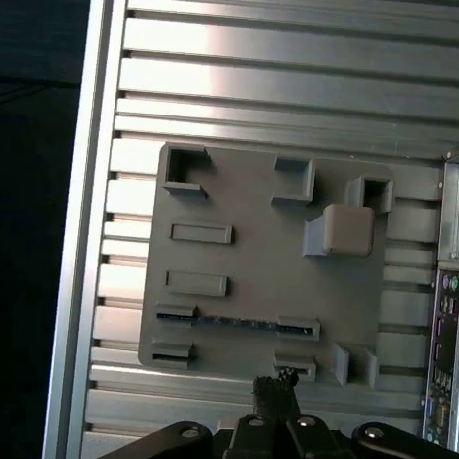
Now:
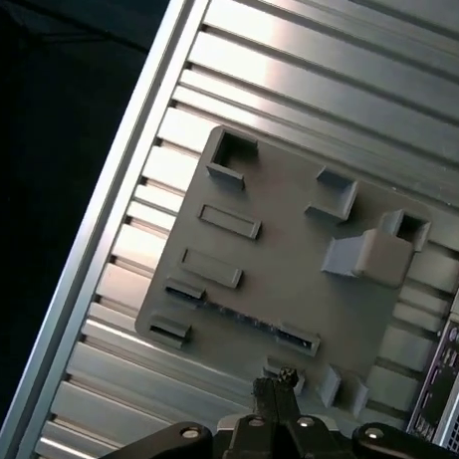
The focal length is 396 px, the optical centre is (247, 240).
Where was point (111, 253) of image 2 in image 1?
[96, 295]
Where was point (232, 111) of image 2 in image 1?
[175, 125]
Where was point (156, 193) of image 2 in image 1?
[124, 225]
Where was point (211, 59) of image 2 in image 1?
[142, 81]
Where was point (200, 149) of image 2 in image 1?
[155, 171]
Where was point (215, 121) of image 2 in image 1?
[162, 141]
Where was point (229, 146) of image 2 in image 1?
[181, 161]
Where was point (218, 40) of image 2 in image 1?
[145, 61]
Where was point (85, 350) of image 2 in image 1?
[98, 396]
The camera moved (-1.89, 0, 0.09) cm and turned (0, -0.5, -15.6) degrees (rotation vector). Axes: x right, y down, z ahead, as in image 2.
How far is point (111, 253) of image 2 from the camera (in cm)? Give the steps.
Match in image 1: (96, 295)
Lens distortion: small
Without the rotation = (96, 295) rotated by (0, 0.5, 15.6) degrees = (91, 253)
Parallax in x = 91 - 111 = -20 px
Pixels from centre = 91 - 247 = -156 px
Depth = (focal length × move right - pixels from centre × move ahead) / parallax = (396 × (-1.89) - (-156) × 0.09) / (-20) = (-748.44 - (-14.04)) / (-20) = -734.4 / (-20) = 36.7 cm
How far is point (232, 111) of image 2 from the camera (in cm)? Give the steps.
Match in image 1: (175, 125)
Lens distortion: small
Without the rotation = (175, 125) rotated by (0, 0.5, 15.6) degrees = (212, 110)
Parallax in x = 212 - 232 = -20 px
Pixels from centre = 212 - 247 = -35 px
Depth = (focal length × move right - pixels from centre × move ahead) / parallax = (396 × (-1.89) - (-35) × 0.09) / (-20) = (-748.44 - (-3.15)) / (-20) = -745.29 / (-20) = 37.3 cm
